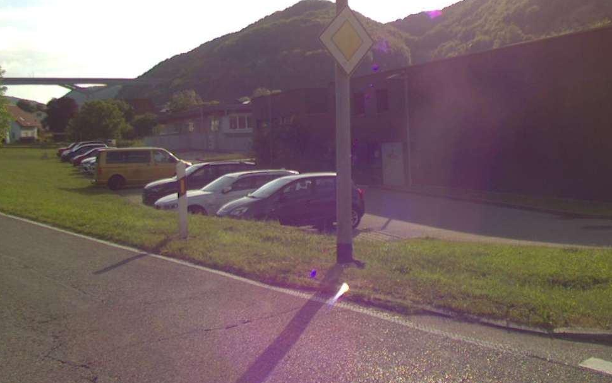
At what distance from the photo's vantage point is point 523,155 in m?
23.6

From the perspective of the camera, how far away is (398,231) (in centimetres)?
1632

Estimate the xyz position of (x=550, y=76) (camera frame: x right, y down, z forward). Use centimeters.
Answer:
(883, -398, 2188)

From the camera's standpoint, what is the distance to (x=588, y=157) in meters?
20.6

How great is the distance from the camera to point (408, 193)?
25.7 m

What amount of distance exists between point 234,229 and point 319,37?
6.51 meters

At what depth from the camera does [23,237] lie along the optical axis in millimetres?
9710

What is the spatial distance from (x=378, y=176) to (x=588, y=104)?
14.8 metres

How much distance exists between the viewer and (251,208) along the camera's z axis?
1567 cm

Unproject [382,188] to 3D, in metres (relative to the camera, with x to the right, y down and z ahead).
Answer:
(3.46, -0.15, 28.17)

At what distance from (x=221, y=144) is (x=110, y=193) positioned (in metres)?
39.5

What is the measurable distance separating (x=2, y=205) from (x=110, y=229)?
5537 mm

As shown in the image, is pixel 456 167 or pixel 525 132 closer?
pixel 525 132

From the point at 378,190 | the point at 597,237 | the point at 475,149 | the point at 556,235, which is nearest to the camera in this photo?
the point at 597,237

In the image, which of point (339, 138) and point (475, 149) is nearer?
point (475, 149)

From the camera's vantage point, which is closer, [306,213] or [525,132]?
[306,213]

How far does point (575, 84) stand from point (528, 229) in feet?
24.7

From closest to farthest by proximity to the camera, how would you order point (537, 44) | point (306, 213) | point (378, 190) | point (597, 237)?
point (597, 237) < point (306, 213) < point (537, 44) < point (378, 190)

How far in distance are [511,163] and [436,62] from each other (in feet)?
20.7

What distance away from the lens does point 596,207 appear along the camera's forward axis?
1962 cm

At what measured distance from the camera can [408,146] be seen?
26291 millimetres

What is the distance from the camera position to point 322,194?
1657 cm

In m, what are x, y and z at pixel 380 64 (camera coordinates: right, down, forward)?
(0.87, -1.41, 7.12)
